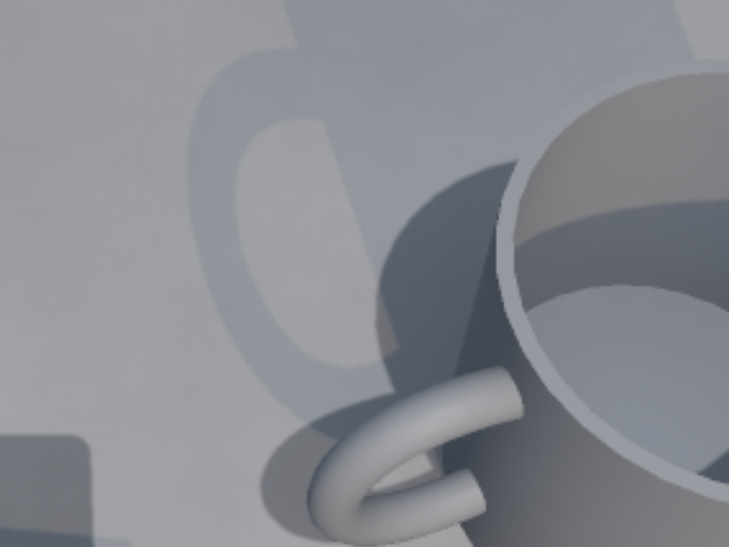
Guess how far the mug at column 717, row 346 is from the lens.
33.3 centimeters
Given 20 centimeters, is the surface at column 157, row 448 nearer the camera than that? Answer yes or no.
No
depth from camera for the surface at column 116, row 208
34.6 centimeters
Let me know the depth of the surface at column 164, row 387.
32.3 centimeters
